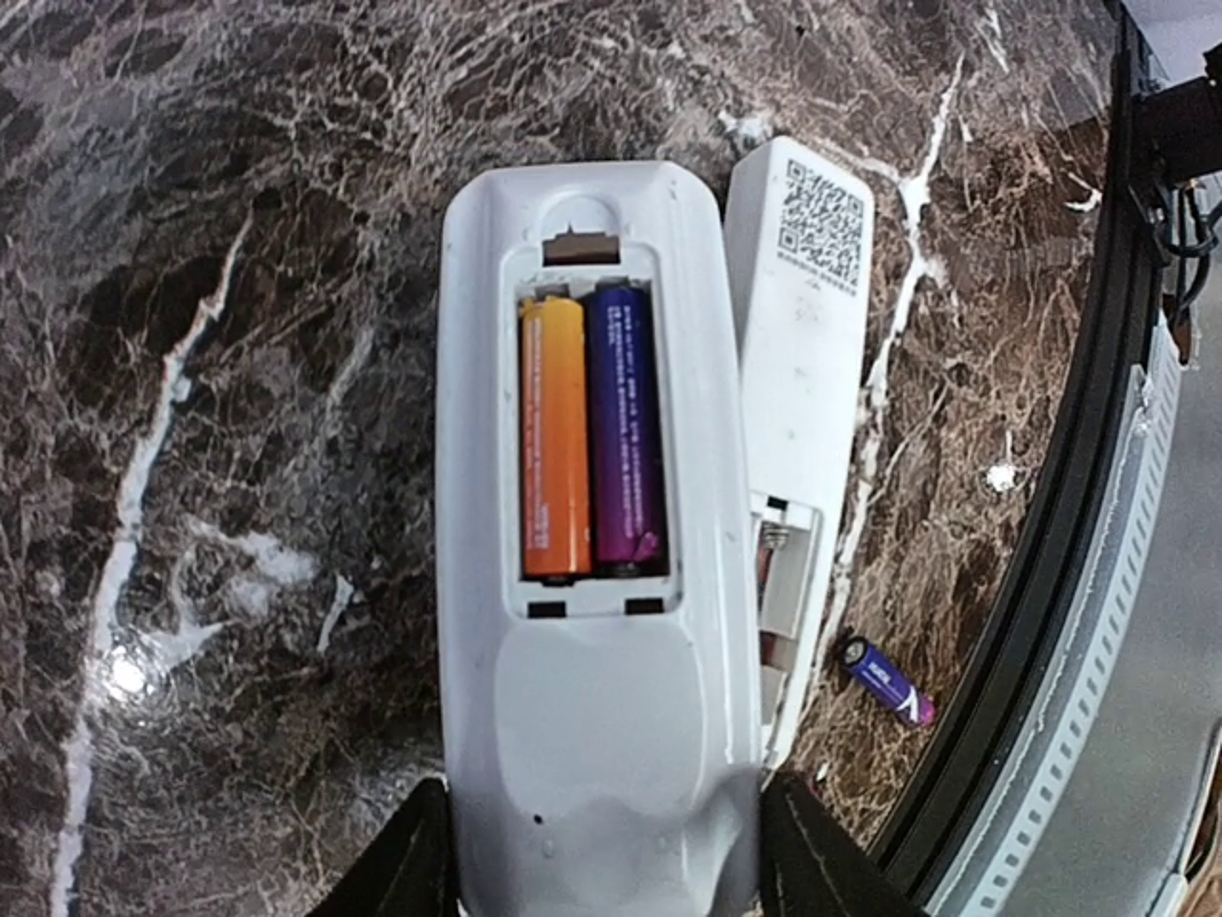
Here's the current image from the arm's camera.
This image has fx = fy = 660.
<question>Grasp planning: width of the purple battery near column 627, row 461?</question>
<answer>1.0 cm</answer>
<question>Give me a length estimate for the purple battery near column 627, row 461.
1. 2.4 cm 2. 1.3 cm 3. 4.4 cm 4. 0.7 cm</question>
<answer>3</answer>
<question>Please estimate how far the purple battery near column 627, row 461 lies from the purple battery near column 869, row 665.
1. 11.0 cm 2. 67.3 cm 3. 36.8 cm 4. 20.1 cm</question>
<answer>1</answer>
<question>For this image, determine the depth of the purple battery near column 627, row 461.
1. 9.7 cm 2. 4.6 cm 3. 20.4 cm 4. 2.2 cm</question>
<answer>1</answer>
